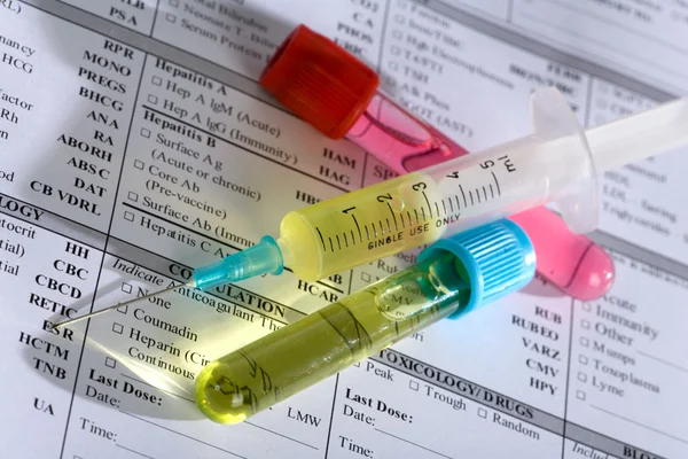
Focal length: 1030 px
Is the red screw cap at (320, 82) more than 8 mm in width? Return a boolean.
true

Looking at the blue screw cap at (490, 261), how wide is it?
approx. 17 mm

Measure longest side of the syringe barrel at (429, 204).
approx. 70 mm

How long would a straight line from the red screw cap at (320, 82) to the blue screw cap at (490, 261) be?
approx. 58 mm

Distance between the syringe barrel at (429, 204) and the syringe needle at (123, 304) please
approx. 69 mm

